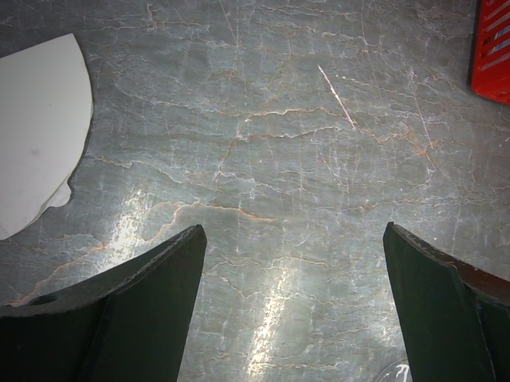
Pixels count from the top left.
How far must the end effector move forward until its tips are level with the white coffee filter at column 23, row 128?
4.5 inches.
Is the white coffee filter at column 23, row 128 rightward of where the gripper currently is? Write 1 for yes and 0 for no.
0
